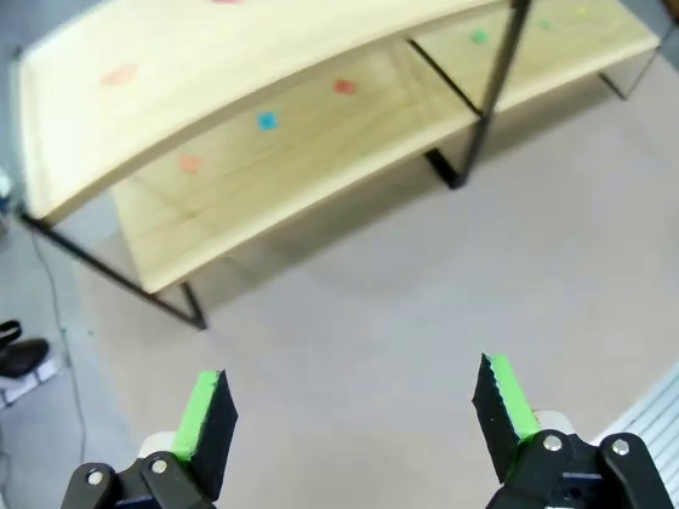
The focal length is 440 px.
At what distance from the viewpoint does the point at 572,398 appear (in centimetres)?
50.3

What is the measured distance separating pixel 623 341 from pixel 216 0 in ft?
2.071

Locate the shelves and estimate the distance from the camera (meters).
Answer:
(205, 75), 0.266 meters

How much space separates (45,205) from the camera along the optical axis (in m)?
0.242

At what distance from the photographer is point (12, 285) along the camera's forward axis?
4.988 feet

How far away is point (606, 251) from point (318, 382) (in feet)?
1.487

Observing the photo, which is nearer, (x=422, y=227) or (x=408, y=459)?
(x=408, y=459)

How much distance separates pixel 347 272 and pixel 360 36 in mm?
352

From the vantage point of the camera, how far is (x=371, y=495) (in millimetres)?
482

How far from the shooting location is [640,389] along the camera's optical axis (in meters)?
0.495

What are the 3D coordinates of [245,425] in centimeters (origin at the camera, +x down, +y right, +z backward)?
(21.6, -12.0, -52.0)

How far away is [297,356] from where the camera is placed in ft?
1.793

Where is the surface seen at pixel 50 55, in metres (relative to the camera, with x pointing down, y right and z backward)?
(-0.173, -0.250, -0.294)

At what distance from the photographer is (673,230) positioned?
22.42 inches

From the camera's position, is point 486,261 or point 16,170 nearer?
point 16,170

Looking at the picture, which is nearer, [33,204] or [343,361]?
[33,204]

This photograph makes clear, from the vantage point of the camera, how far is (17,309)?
1.479 meters

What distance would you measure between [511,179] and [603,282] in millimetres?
204
